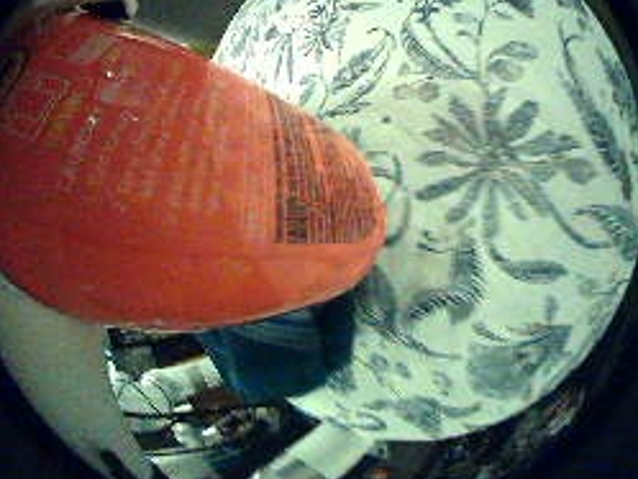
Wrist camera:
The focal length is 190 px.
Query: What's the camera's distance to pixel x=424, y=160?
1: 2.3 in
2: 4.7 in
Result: 2
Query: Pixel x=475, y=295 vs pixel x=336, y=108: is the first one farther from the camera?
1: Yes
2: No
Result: 2
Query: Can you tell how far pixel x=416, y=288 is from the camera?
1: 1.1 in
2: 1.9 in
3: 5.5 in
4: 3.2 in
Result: 3
